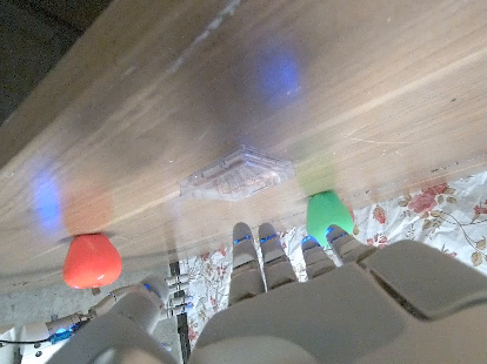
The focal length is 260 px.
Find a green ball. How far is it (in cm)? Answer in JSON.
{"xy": [326, 210], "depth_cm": 38.2}
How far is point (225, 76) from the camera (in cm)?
10.8
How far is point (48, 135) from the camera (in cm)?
11.9
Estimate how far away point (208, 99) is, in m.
0.119
